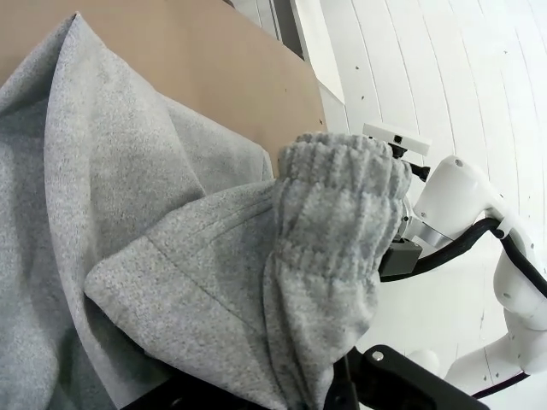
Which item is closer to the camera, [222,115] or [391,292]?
[222,115]

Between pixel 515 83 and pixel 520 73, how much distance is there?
78mm

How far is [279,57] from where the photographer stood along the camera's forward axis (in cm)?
45.8

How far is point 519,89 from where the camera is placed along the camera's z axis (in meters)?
1.227

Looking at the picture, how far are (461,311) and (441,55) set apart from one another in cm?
148.6

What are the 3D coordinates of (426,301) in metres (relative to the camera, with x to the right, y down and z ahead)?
(0.927, 0.556, 1.634)

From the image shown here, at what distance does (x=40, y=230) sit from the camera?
0.111 meters

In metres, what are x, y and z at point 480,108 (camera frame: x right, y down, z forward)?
(1.142, -0.548, 1.356)

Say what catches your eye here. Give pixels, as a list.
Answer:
- ribbed waistband (338, 213)

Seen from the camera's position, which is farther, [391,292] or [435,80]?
[391,292]

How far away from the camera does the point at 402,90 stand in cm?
146.0

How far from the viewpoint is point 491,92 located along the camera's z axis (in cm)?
130.5

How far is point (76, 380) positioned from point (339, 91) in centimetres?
122.7

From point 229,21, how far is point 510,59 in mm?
1759

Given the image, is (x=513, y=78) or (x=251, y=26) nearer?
(x=251, y=26)

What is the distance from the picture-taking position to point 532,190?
1.332m

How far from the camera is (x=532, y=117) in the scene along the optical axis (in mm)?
1236

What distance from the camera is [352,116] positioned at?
5.170ft
